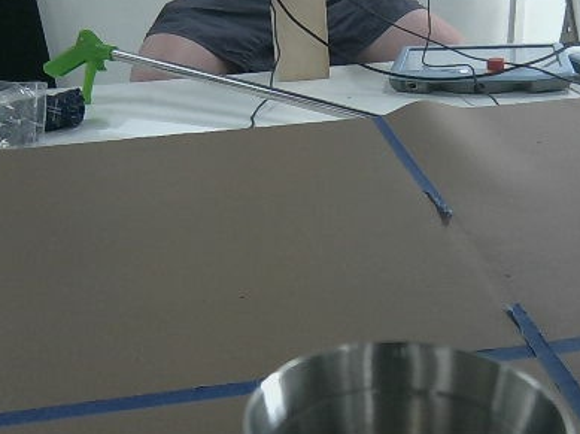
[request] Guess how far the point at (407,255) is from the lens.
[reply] Roughly 0.426 m from the viewpoint.
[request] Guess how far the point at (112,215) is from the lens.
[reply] Roughly 0.517 m from the viewpoint.
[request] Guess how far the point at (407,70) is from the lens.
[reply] Roughly 1.172 m from the viewpoint.
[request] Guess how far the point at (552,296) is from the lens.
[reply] Roughly 0.369 m from the viewpoint.
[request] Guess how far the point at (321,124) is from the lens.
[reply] Roughly 0.678 m from the viewpoint.
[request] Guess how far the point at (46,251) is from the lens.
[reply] Roughly 0.471 m from the viewpoint.
